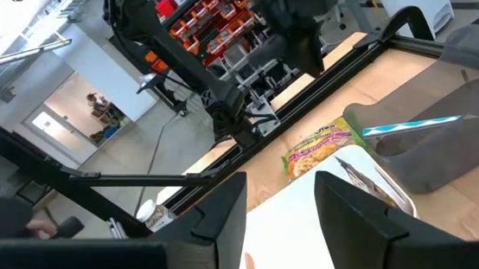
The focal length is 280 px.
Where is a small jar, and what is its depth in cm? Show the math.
Location: (154, 215)
Edges: (146, 226), (162, 206)
Apparent size = sqrt((162 - 146)^2 + (226 - 206)^2) = 26 px
True size: about 4.8 cm
Distance from the camera = focal length * true size / apparent size = 280 * 4.8 / 26 = 51.7 cm
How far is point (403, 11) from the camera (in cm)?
56.6
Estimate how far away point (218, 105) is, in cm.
57.1
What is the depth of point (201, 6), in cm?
201.2
